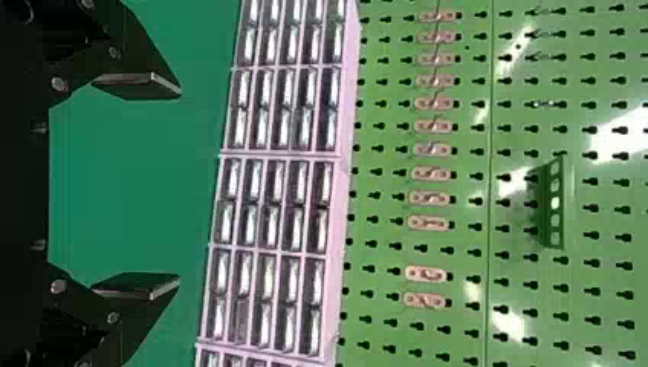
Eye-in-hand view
How far away from the viewer does the surface at x=236, y=201 sit in millimeters?
Answer: 578 millimetres
How much distance lies between the surface at x=343, y=156 and the surface at x=505, y=45, point to point in millimeters?
Answer: 416 millimetres
What distance is the surface at x=327, y=58 from the camera at in millimeters?
Answer: 586 millimetres
Tell which is farther away: the surface at x=402, y=74 or the surface at x=343, y=156.
Answer: the surface at x=402, y=74
